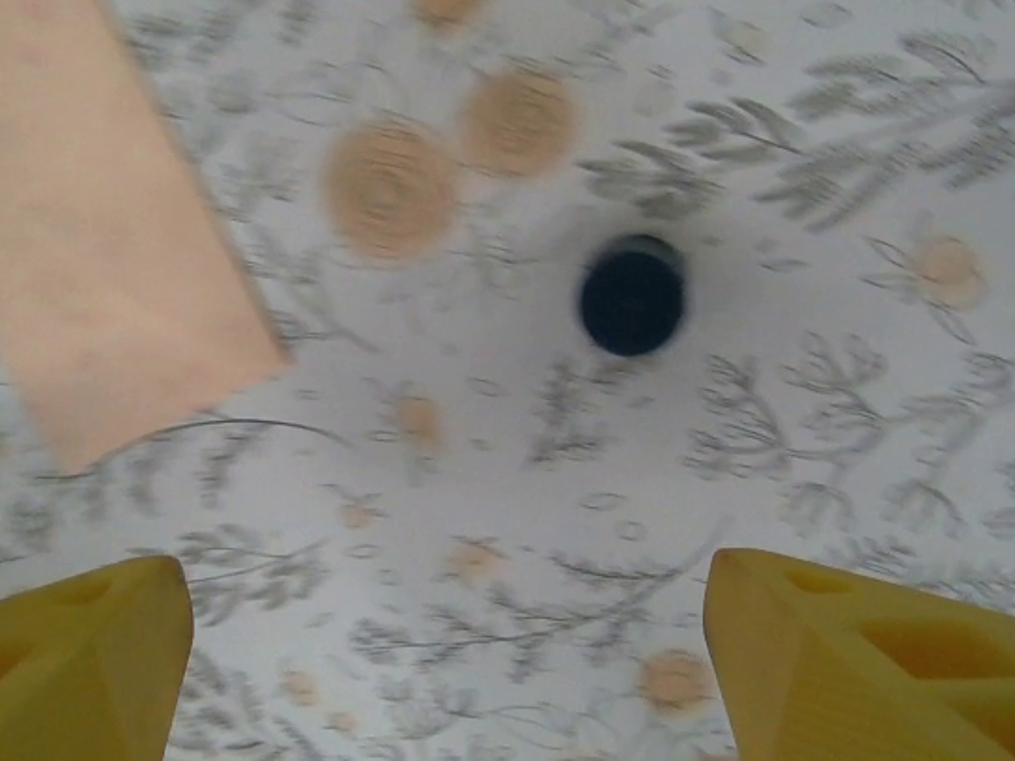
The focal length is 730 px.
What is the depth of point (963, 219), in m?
0.161
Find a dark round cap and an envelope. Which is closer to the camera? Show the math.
Dark round cap: pixel (630, 298), depth ≈ 16.5 cm
Envelope: pixel (8, 101), depth ≈ 23.7 cm
Depths: 16.5 < 23.7
Closer: dark round cap
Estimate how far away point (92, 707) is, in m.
0.070
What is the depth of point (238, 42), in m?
0.208
